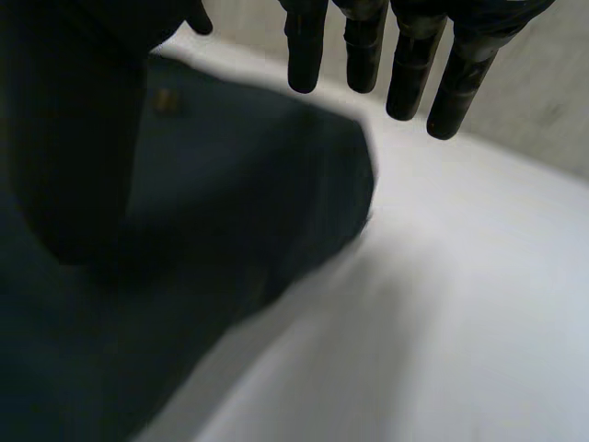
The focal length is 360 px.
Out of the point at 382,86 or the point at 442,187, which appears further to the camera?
the point at 382,86

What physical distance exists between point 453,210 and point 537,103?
256 millimetres

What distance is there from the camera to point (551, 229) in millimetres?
417

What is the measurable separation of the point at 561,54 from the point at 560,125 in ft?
0.316

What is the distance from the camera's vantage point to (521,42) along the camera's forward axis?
0.518 metres

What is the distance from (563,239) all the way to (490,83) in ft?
0.917

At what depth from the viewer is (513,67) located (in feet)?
1.748

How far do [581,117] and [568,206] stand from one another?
0.142 m

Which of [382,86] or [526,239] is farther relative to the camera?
[382,86]

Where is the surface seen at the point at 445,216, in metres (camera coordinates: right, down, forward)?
(0.178, -0.001, 0.416)

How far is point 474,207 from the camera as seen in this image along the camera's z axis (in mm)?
435

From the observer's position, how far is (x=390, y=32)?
0.623 metres

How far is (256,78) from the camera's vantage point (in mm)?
699

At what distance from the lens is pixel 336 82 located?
0.715 m

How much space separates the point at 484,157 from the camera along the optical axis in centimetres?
54.8

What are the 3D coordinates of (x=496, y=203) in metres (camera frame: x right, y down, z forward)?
(0.256, -0.019, 0.450)

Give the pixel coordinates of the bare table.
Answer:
(442, 305)

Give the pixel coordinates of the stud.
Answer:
[167,100]

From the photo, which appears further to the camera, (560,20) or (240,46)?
(240,46)

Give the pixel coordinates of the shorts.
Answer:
(240,193)
